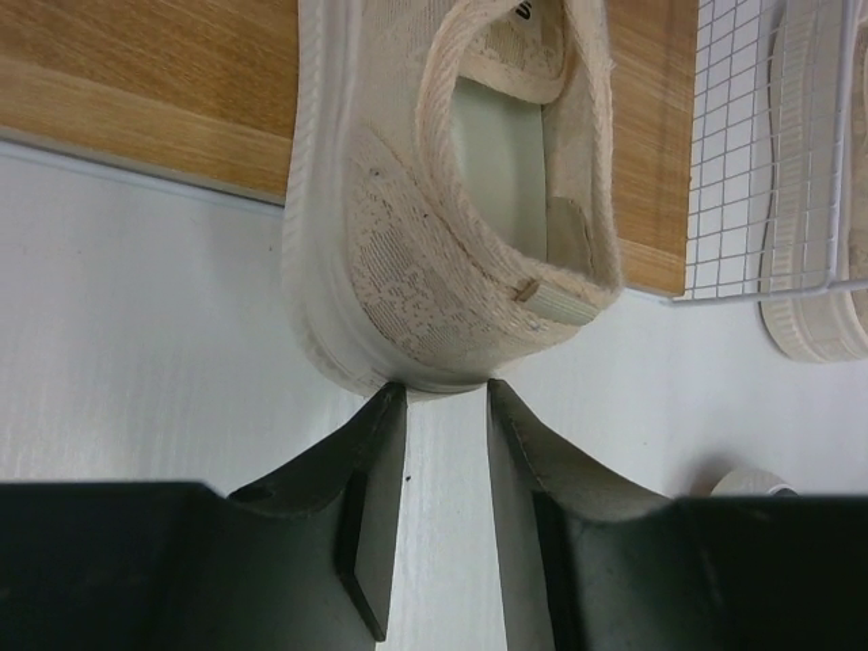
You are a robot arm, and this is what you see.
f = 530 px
Q1. where's the white sole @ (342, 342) relative to the fingertips? xyz in meters, axes x right, y down, z forward
A1. -0.029, -0.015, 0.000

Q2. Work out the vector from the gripper's fingertips to the beige shoe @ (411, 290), giving x, y, z in meters along the camera axes x right, y down, z forward.
A2. -0.008, -0.027, -0.025

